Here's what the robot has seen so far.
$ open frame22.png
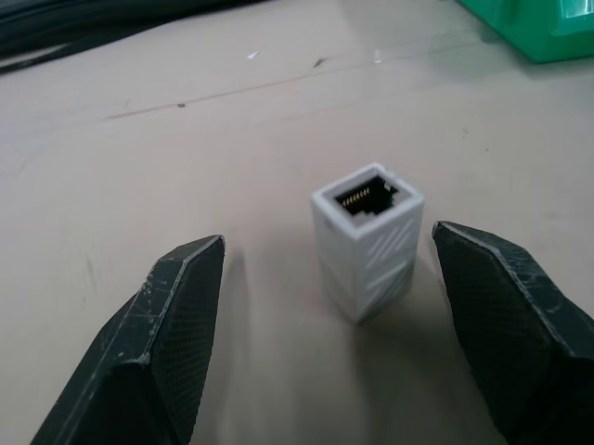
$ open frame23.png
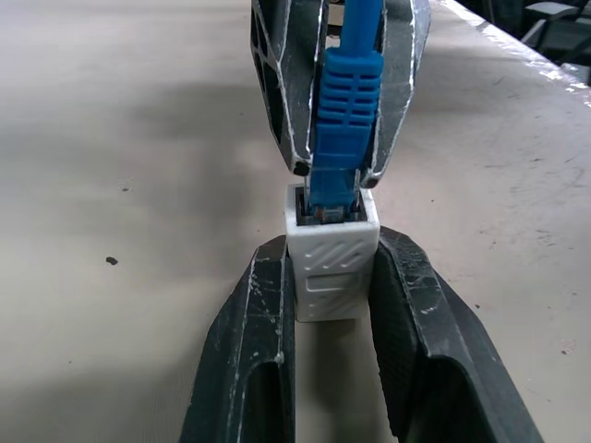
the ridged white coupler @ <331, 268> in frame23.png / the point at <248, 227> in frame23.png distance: 0.041 m
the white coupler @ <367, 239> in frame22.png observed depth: 0.077 m
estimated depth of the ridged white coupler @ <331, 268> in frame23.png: 0.085 m
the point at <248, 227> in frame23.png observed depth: 0.117 m
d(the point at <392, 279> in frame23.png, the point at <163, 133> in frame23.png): 0.119 m
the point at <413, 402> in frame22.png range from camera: 0.080 m
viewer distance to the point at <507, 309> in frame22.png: 0.066 m
